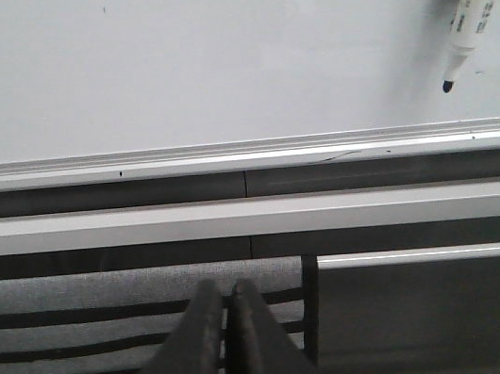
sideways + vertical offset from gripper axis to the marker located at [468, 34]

Right by 12 centimeters, up by 6 centimeters

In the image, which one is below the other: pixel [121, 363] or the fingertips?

Pixel [121, 363]

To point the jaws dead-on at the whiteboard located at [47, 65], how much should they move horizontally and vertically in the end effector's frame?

Left by 9 centimeters, up by 4 centimeters

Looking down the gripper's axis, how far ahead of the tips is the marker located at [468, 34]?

Approximately 13 centimeters

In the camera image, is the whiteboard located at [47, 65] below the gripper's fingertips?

No

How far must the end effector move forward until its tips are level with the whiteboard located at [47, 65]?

Approximately 16 centimeters

